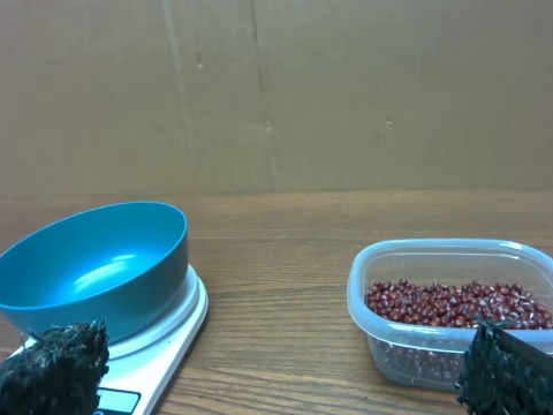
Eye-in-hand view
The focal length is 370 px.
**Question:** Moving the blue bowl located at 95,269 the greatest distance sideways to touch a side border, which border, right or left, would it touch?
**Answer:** right

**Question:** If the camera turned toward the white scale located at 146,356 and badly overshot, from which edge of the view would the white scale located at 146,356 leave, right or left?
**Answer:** right

